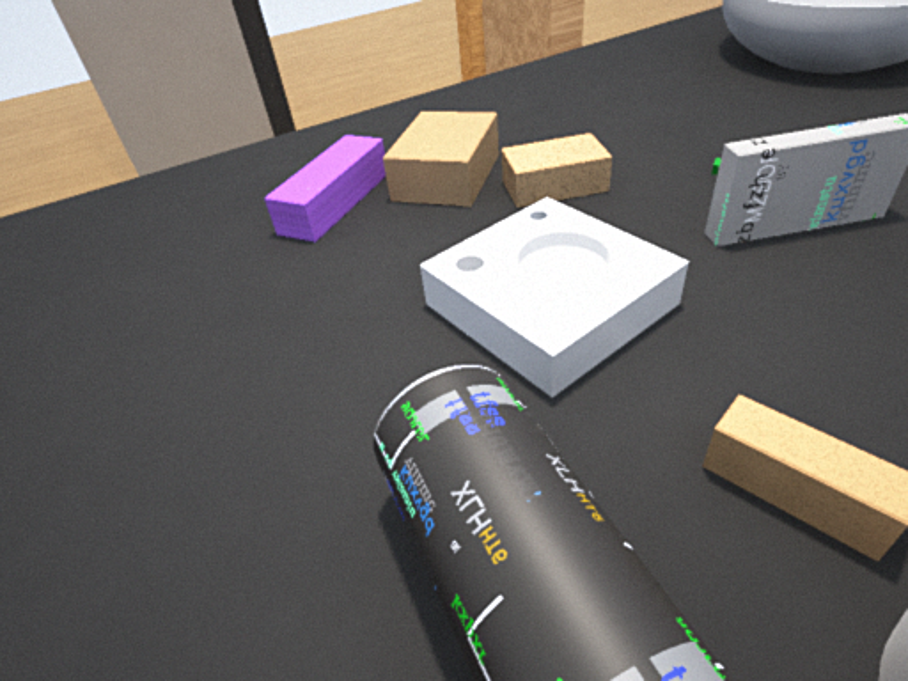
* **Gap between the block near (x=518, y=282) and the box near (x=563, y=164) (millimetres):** 36
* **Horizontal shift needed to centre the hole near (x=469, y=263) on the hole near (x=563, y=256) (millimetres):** 45
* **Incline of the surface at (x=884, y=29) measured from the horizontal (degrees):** 80
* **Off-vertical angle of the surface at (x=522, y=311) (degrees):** 90
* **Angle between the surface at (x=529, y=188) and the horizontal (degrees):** 90
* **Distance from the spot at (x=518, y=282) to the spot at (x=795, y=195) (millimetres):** 158
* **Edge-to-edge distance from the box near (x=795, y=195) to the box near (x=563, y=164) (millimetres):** 70
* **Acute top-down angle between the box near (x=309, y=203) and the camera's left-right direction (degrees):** 65
